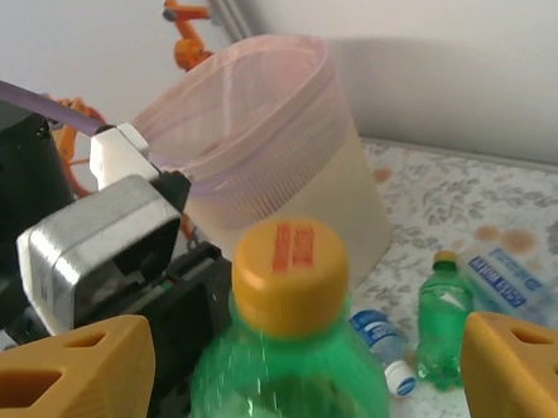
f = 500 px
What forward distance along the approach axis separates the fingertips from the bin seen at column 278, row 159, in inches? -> Counting only the direction the gripper points, the bin seen at column 278, row 159 is ahead of the jaw tips by 15.7 inches.
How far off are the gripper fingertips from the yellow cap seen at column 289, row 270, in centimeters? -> The distance from the fingertips to the yellow cap seen at column 289, row 270 is 2.5 centimeters.
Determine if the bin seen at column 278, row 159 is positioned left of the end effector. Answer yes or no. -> yes
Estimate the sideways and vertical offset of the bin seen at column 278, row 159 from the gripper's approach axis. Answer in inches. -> In the end effector's frame, pointing the fingers straight at the bin seen at column 278, row 159 calls for a shift of 1.1 inches left and 6.3 inches down.
